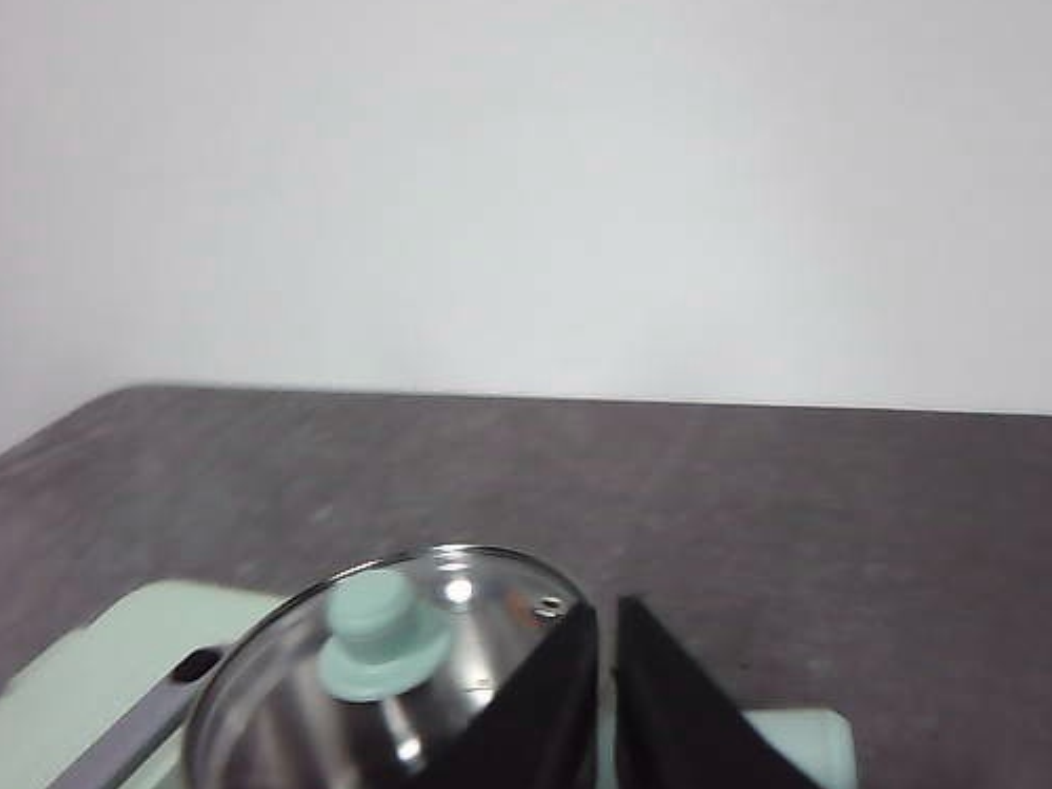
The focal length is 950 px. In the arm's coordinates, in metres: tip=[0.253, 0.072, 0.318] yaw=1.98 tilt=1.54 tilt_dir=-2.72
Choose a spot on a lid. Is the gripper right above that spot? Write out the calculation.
Lid: at (386, 693)
Going straight down, the gripper lands: below the picture
Gap right in the picture: about -0.104 m
Gap up in the picture: about 0.163 m
Picture right, in the arm's axes = (cos(yaw), sin(yaw)) = (cos(1.98), sin(1.98)) = (-0.398, 0.917)
Picture up, in the arm's axes = (-sin(yaw), cos(yaw)) = (-0.917, -0.398)
Move = gap right * picture right + gap up * picture up = -0.104 * (-0.398, 0.917) + 0.163 * (-0.917, -0.398) = (-0.108, -0.160) m
New position = tip + move = (0.253, 0.072) + (-0.108, -0.160) = (0.145, -0.088) m
Length of the move = sqrt((-0.108)^2 + (-0.160)^2) = 0.193 m
Lined up (within 0.02 m)? 0.193 >= 0.02, so no
